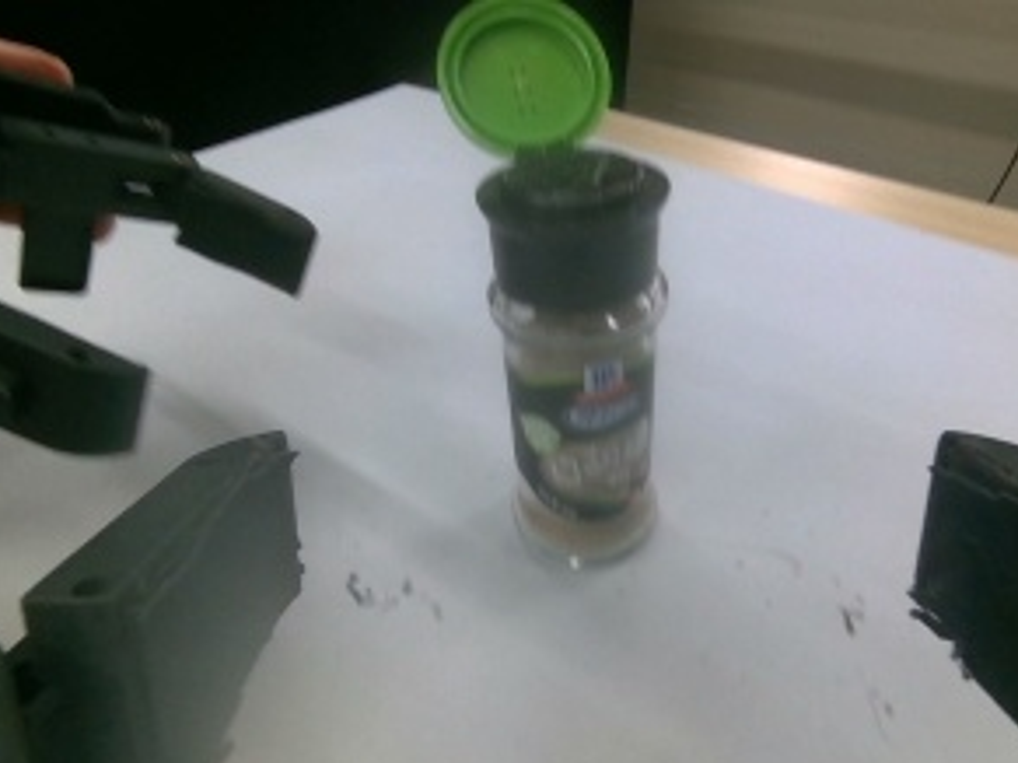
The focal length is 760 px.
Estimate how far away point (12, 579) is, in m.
0.217
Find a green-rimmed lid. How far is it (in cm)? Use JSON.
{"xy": [522, 61], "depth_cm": 18.4}
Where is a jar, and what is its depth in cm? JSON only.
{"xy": [575, 201], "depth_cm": 15.3}
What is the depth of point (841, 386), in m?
0.272
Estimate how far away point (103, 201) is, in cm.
20.4
